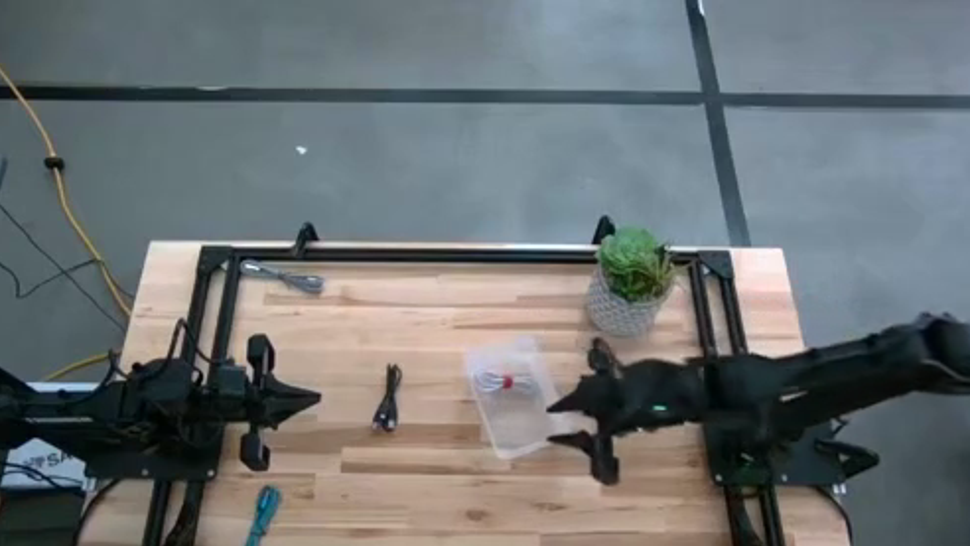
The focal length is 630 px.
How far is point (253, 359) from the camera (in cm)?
88.1
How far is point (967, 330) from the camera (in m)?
0.715
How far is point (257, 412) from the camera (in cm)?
85.3
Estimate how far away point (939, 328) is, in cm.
72.6
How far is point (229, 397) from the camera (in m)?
0.802
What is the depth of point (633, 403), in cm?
79.9
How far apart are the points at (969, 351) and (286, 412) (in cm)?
84.0
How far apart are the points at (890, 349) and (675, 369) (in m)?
0.234
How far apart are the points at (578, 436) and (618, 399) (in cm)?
8.0
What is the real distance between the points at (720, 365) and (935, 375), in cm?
22.4
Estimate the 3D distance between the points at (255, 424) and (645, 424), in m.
0.520
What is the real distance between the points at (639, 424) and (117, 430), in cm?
70.0
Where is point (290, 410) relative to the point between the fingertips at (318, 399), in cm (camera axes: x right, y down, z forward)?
-3.8, 1.6, -0.4
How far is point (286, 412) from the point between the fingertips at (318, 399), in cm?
4.9
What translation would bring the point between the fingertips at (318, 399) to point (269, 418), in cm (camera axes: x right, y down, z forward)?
-6.0, 2.5, -3.2
